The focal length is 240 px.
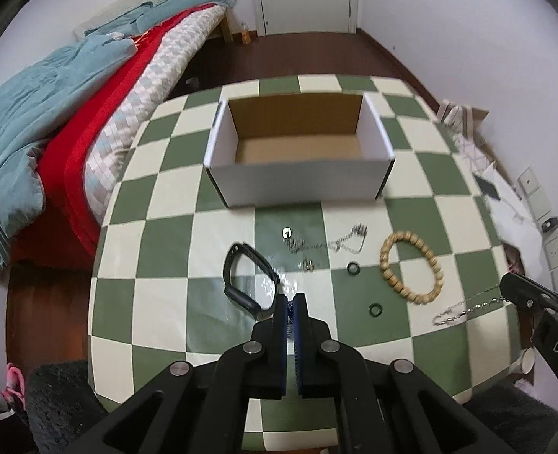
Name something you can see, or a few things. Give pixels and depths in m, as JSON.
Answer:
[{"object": "black rubber wristband", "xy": [248, 281], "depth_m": 0.223}, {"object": "green-and-cream checked tabletop", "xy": [305, 286], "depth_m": 0.216}]

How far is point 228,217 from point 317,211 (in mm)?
99

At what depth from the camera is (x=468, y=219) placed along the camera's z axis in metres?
0.228

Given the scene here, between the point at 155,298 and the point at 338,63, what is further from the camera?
the point at 338,63

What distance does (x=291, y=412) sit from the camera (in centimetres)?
16.2

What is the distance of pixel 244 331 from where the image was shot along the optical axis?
0.662ft

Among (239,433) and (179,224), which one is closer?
(239,433)

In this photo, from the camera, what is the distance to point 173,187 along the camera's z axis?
289 millimetres

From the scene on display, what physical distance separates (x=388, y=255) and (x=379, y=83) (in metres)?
0.362

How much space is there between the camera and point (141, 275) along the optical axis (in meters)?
0.236

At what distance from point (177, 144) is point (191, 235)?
17.0 cm

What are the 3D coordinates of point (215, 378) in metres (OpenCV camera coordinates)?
(-0.020, 0.045, 0.058)

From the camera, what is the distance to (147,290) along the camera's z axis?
22.7cm

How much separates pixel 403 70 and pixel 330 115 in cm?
139.9

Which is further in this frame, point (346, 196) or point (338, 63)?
point (338, 63)

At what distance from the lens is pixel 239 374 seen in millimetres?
60

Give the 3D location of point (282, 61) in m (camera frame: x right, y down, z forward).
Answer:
(0.010, -1.100, 1.282)

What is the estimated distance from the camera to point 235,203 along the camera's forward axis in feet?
0.843
